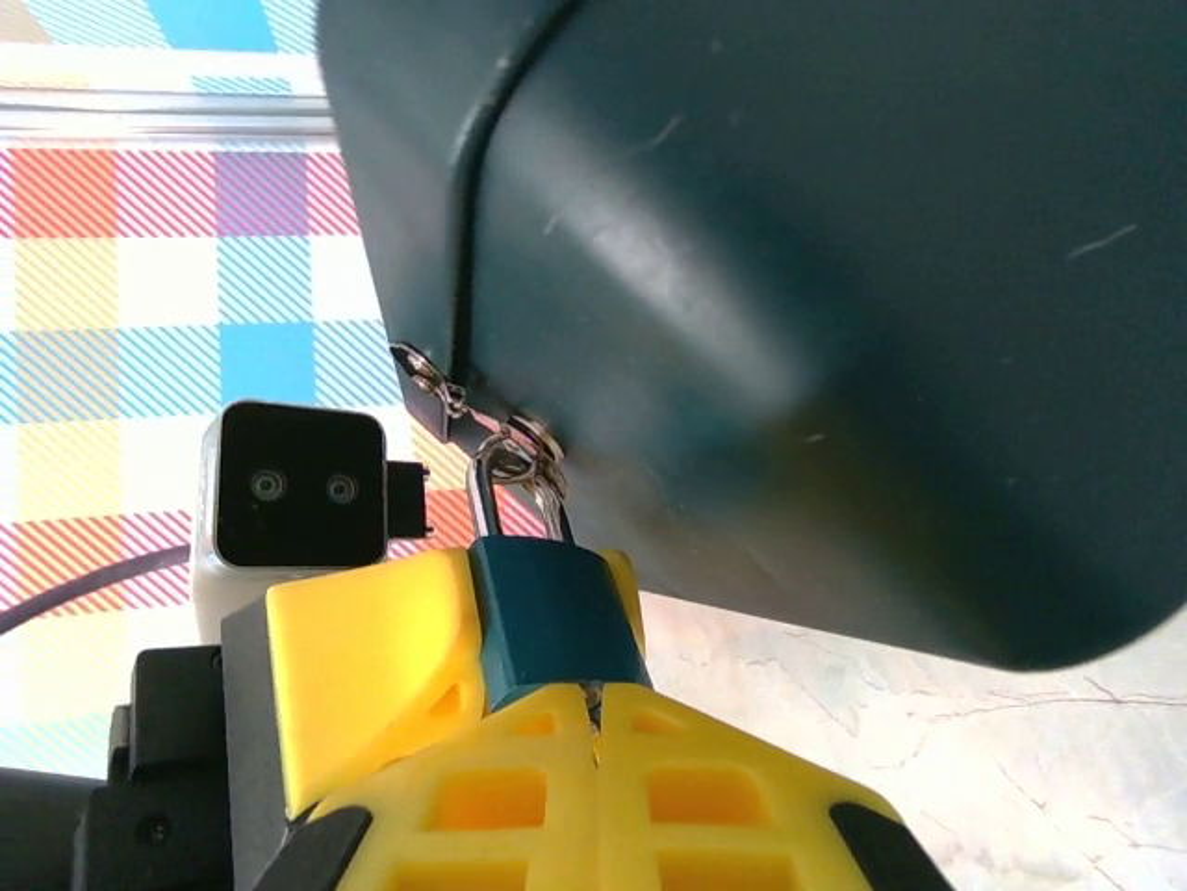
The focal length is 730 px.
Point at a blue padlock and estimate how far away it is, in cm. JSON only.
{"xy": [553, 622], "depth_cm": 10.0}
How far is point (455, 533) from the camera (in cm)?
71.5
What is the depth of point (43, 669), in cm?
62.7
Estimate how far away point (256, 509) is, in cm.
17.3
